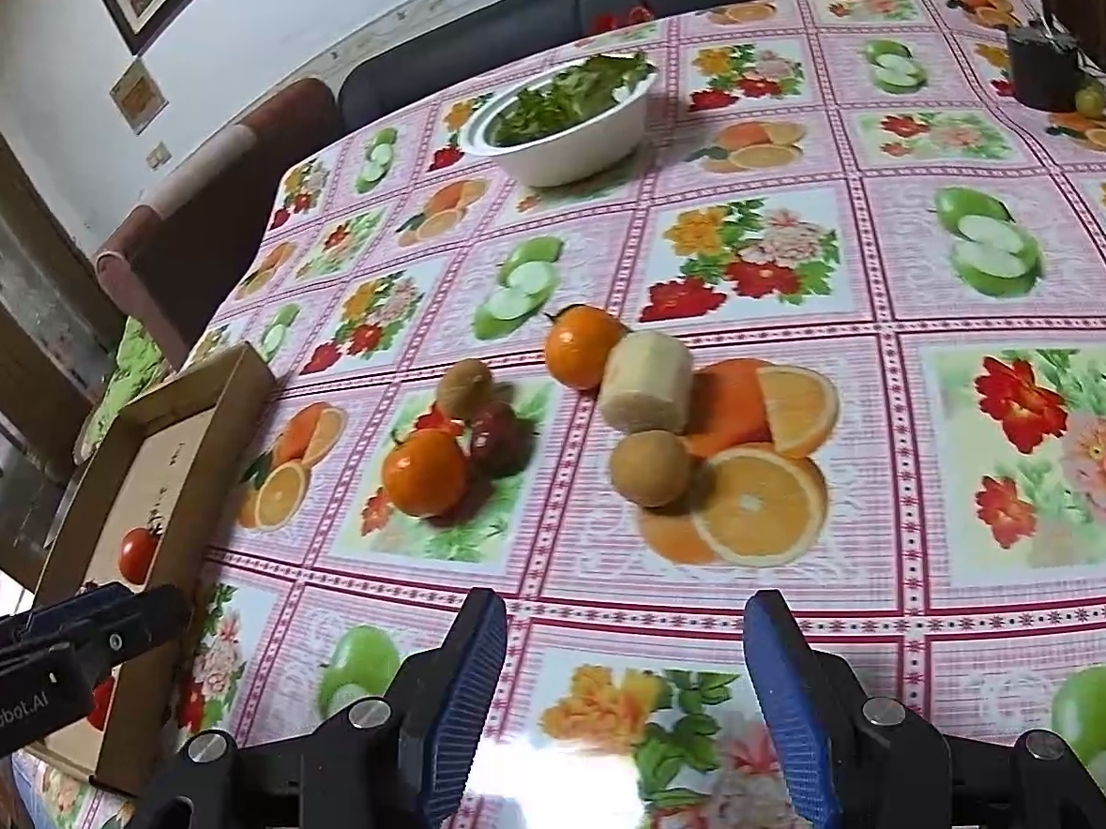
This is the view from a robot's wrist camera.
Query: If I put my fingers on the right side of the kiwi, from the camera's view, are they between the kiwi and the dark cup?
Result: yes
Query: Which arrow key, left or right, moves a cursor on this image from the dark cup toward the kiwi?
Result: left
